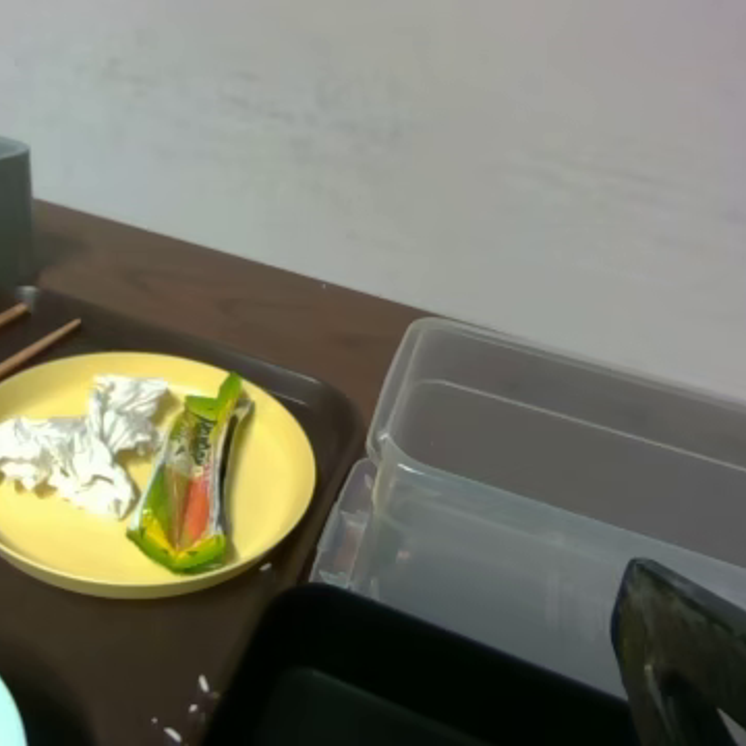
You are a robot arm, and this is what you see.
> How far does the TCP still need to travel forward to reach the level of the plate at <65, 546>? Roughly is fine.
About 17 centimeters, forward only.
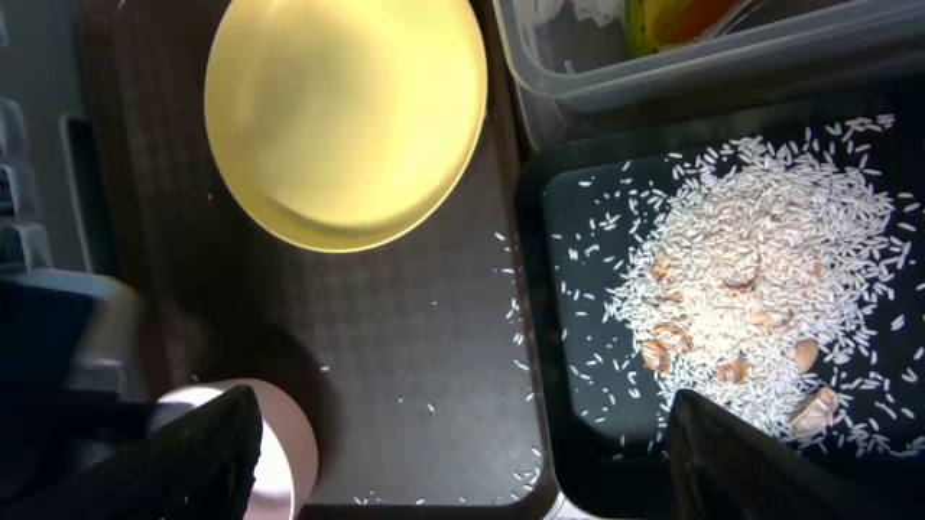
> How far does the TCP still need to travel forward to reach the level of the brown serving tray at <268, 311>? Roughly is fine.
About 20 centimeters, forward only.
